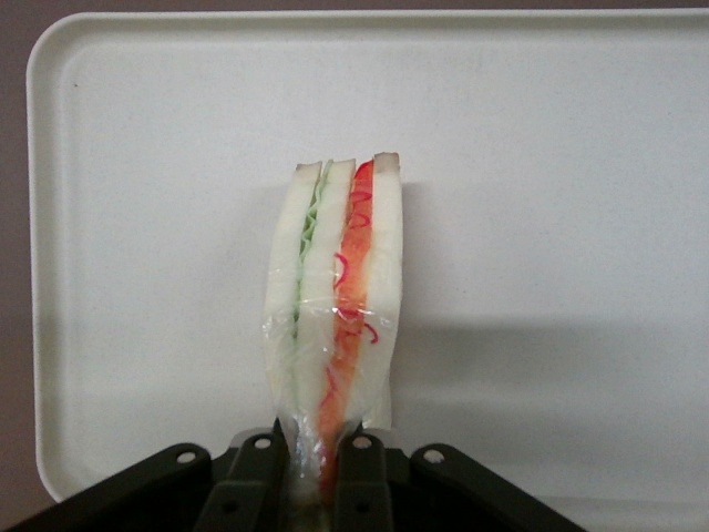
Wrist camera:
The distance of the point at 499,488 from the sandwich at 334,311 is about six centimetres.
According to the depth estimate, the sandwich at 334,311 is thirteen centimetres from the camera.
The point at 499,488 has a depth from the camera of ten centimetres.
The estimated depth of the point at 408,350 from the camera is twenty-three centimetres.
